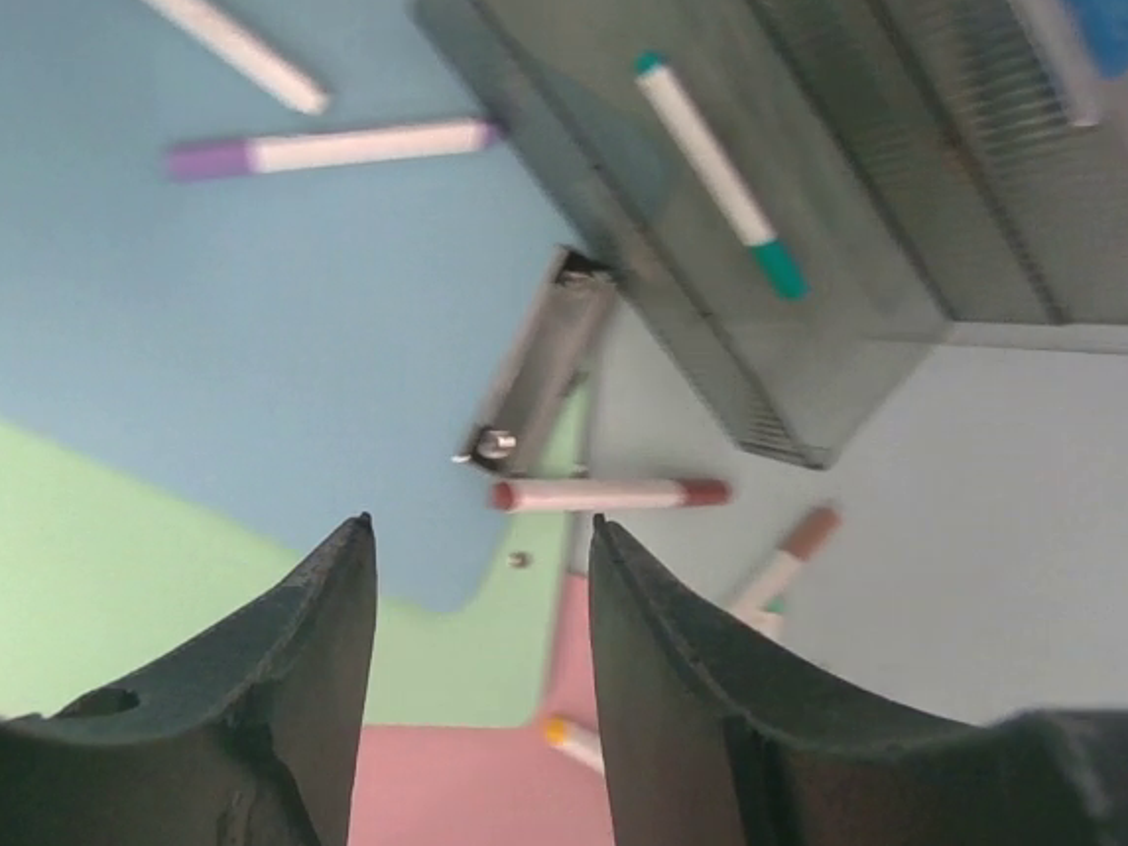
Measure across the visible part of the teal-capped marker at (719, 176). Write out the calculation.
True size ≈ 12.5 cm
Opposite edges: (640, 55), (799, 297)
Apparent size = √((799 - 640)² + (297 - 55)²) = 290 px
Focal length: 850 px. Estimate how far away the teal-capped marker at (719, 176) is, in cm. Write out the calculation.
Distance from the camera = focal length × true size / apparent size = 850 × 12.5 / 290 = 36.6 cm
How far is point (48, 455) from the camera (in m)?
0.303
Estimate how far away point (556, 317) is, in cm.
34.8
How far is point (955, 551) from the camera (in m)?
0.447
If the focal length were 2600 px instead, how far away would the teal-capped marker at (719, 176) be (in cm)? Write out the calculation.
Distance from the camera = focal length × true size / apparent size = 2600 × 12.5 / 290 = 112.1 cm
